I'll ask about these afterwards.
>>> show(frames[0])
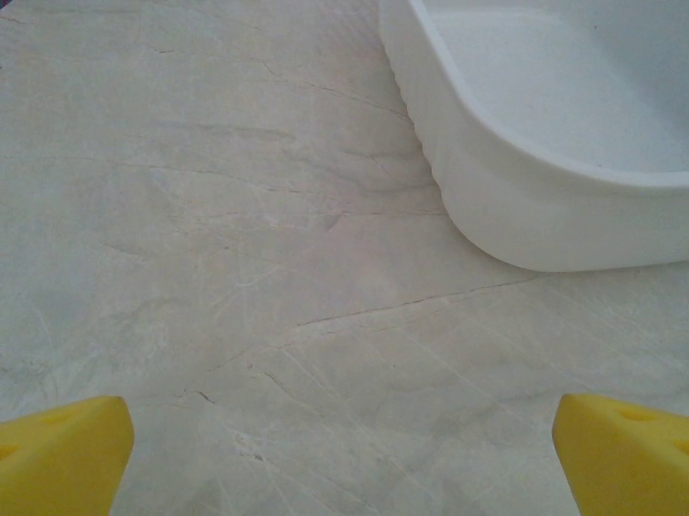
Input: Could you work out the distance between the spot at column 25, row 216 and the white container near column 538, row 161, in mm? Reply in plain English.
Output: The distance of the spot at column 25, row 216 from the white container near column 538, row 161 is about 206 millimetres.
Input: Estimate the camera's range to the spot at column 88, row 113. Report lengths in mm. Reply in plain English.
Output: The spot at column 88, row 113 lies at roughly 229 millimetres from the camera.
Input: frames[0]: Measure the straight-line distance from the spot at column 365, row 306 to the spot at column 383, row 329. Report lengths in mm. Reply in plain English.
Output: The distance separating the spot at column 365, row 306 and the spot at column 383, row 329 is roughly 12 millimetres.
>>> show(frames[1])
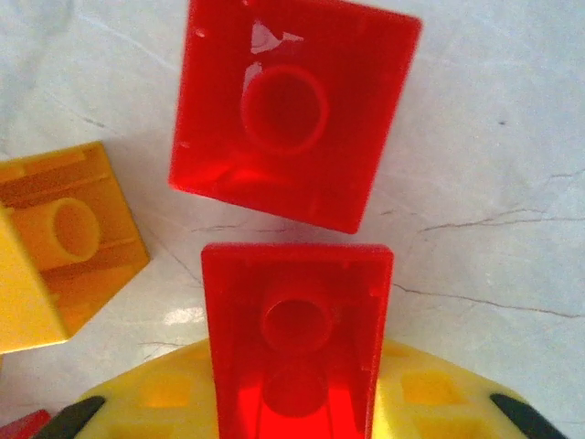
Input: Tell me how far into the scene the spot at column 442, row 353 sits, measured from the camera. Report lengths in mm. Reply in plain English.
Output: Looking through the camera, the spot at column 442, row 353 is about 91 millimetres away.
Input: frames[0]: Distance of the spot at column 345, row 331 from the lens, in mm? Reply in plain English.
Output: From where the picture was taken, the spot at column 345, row 331 is about 156 millimetres away.
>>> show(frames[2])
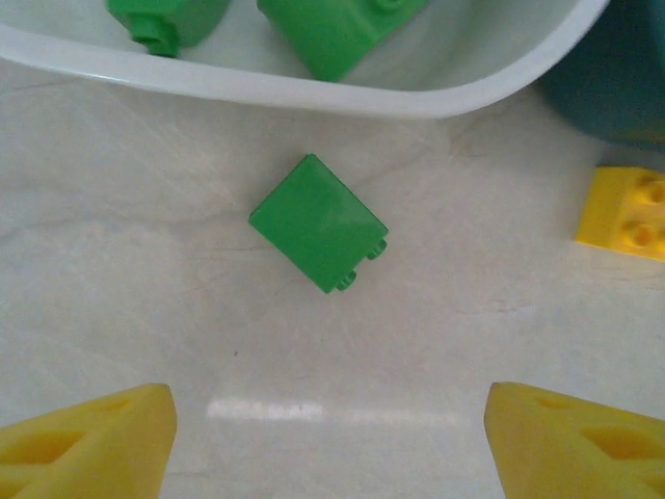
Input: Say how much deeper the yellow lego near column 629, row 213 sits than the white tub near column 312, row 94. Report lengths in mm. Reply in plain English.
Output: Along the optical axis, the yellow lego near column 629, row 213 lies beyond the white tub near column 312, row 94 by 68 millimetres.
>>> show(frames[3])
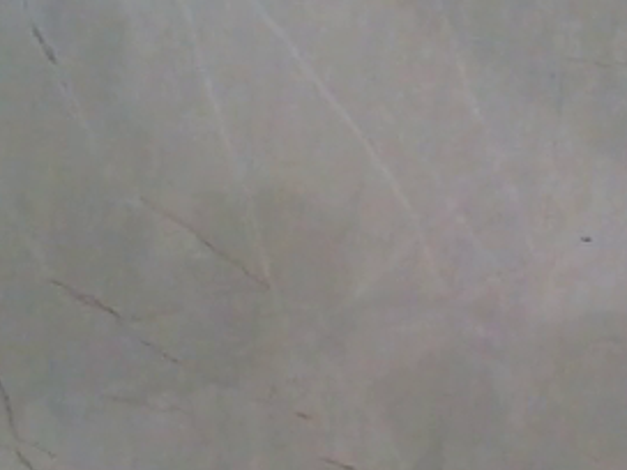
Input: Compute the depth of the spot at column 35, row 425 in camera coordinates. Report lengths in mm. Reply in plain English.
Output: From the viewpoint of this photo, the spot at column 35, row 425 is 137 millimetres away.
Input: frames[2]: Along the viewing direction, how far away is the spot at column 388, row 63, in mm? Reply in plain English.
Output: The spot at column 388, row 63 is at a depth of 145 millimetres.
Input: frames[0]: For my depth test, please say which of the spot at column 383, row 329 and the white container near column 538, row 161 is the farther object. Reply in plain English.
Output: Of the spot at column 383, row 329 and the white container near column 538, row 161, the one sitting further away is the spot at column 383, row 329.
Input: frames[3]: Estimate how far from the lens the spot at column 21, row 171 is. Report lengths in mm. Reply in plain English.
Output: The scene depth at the spot at column 21, row 171 is 131 millimetres.
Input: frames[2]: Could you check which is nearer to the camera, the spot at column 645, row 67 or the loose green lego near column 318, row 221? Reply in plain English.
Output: Of the spot at column 645, row 67 and the loose green lego near column 318, row 221, the lower depth value goes to the spot at column 645, row 67.
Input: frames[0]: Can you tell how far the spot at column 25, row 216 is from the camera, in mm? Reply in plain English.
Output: In camera coordinates, the spot at column 25, row 216 has a depth of 185 millimetres.
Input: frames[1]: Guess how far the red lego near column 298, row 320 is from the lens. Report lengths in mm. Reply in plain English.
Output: From the lens, the red lego near column 298, row 320 is about 64 millimetres away.
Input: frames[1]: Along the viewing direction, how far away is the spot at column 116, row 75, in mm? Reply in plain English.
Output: The camera is separated from the spot at column 116, row 75 by 76 millimetres.
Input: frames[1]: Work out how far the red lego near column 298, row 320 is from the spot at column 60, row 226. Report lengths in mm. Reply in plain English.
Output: Measured point to point, the red lego near column 298, row 320 and the spot at column 60, row 226 are 47 millimetres apart.
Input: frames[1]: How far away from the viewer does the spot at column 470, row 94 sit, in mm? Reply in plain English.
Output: The camera sees the spot at column 470, row 94 at a depth of 70 millimetres.
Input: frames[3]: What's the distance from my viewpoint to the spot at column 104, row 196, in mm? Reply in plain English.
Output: Judging by eye, the spot at column 104, row 196 is 135 millimetres from the camera.
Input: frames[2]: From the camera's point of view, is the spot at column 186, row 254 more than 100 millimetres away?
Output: yes
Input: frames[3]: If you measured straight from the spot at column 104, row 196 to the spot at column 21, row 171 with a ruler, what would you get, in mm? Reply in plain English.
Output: A string stretched from the spot at column 104, row 196 to the spot at column 21, row 171 would measure 12 millimetres.
